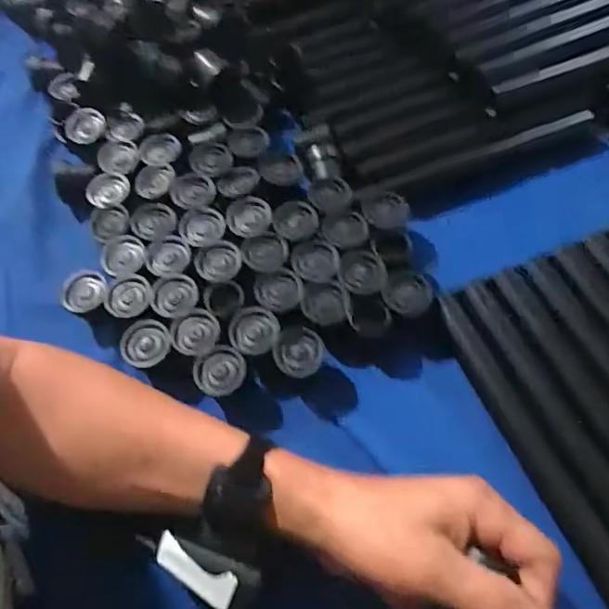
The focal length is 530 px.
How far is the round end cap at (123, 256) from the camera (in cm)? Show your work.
Opposite edges: (101, 256), (145, 256)
Physical span ≈ 3.6 cm
Span in the image = 145 - 101 = 44 px
Depth = focal length · physical span / span in the image = 530 · 3.6 / 44 = 43.4 cm
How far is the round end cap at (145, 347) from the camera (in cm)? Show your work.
Opposite edges: (119, 344), (171, 344)
Physical span ≈ 3.7 cm
Span in the image = 171 - 119 = 52 px
Depth = focal length · physical span / span in the image = 530 · 3.7 / 52 = 37.7 cm
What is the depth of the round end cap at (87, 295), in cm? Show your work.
Opposite edges: (61, 292), (106, 292)
Physical span ≈ 3.5 cm
Span in the image = 106 - 61 = 45 px
Depth = focal length · physical span / span in the image = 530 · 3.5 / 45 = 41.2 cm
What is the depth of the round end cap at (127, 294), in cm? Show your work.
Opposite edges: (106, 296), (151, 296)
Physical span ≈ 3.4 cm
Span in the image = 151 - 106 = 45 px
Depth = focal length · physical span / span in the image = 530 · 3.4 / 45 = 40.0 cm
